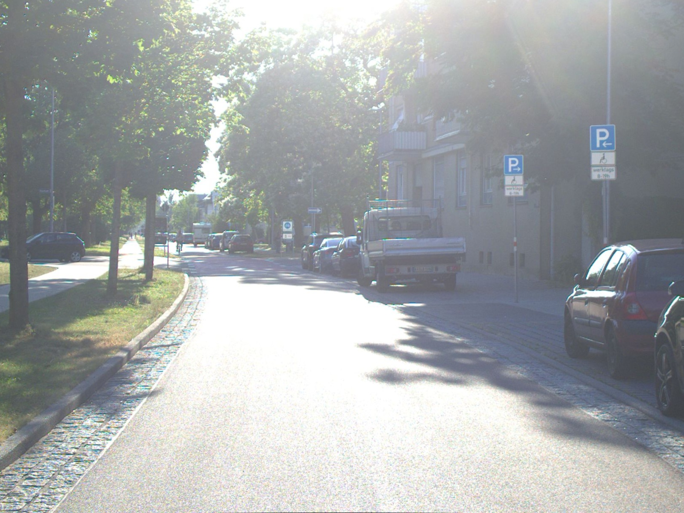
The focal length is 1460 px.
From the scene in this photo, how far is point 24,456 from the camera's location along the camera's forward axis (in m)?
10.5

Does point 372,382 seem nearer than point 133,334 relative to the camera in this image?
Yes

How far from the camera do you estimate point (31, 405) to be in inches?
516

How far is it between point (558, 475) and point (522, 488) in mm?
700

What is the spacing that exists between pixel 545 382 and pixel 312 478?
21.0 ft

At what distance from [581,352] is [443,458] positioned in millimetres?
7658

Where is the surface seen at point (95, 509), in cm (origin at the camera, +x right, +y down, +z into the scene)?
(-151, 154, 893)

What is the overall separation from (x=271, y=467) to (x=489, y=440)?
6.60 ft

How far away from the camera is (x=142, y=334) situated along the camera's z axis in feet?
69.4

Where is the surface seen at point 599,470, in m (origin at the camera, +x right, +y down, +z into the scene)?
(1.80, 1.47, 10.21)

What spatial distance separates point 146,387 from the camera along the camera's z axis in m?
15.3

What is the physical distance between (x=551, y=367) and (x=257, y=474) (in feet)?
26.9

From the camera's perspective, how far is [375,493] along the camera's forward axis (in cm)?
926

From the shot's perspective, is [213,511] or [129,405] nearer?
[213,511]

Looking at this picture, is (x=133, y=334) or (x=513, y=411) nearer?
(x=513, y=411)

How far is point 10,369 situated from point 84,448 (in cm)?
516

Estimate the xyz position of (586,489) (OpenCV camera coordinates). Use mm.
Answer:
(1582, 1499, 9499)

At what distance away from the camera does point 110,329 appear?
22242 millimetres

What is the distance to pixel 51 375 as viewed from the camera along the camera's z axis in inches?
618

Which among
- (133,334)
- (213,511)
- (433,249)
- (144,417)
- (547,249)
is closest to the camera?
(213,511)

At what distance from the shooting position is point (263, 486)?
9.58 metres

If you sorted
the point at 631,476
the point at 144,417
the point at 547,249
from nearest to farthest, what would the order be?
1. the point at 631,476
2. the point at 144,417
3. the point at 547,249

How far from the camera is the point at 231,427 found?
40.1ft
